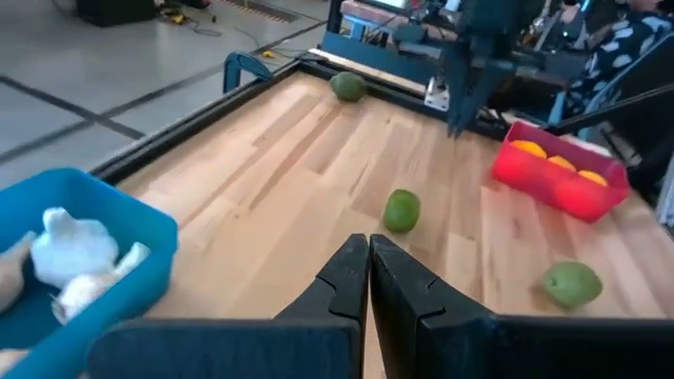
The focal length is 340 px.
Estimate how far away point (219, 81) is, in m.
2.61
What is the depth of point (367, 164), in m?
0.51
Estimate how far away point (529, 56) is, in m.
0.33
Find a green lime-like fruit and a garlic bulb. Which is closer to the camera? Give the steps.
Green lime-like fruit: pixel (572, 282), depth ≈ 35.6 cm
Garlic bulb: pixel (85, 288), depth ≈ 22.5 cm
Depths: 22.5 < 35.6
Closer to the camera: garlic bulb
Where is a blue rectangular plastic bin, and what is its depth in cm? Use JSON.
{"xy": [64, 187], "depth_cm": 27.9}
